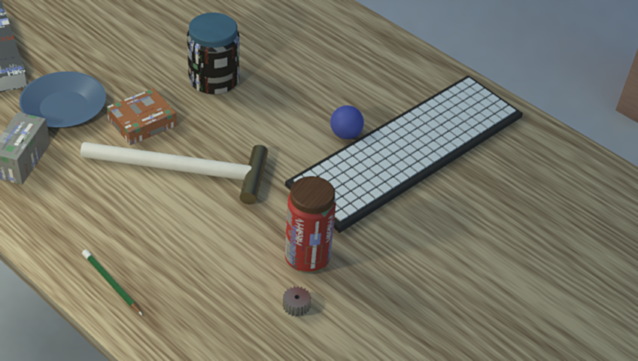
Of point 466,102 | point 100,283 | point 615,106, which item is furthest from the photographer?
point 615,106

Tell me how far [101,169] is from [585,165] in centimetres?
80.1

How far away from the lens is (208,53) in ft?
5.602

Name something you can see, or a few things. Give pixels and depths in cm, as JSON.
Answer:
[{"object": "jar", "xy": [213, 53], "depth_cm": 170.8}, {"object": "pencil", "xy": [110, 280], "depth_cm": 146.9}, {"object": "box", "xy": [141, 116], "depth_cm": 168.6}]

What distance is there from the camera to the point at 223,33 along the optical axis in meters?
1.711

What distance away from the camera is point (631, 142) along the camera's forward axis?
9.010ft

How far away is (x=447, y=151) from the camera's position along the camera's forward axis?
1691 millimetres

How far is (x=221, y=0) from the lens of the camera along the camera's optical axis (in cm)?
197.4

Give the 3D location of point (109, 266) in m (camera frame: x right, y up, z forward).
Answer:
(-0.308, -0.127, 1.499)

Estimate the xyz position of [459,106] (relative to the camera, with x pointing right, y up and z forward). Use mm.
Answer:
(244, 129, 1773)

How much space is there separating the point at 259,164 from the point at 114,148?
0.765 ft

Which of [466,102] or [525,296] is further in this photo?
[466,102]

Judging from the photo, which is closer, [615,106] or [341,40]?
[341,40]

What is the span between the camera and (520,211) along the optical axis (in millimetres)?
1629

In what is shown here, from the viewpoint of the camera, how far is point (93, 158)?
164.1 centimetres

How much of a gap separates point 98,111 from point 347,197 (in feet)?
1.463

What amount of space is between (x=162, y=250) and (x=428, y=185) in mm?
443

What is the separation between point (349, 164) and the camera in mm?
1657
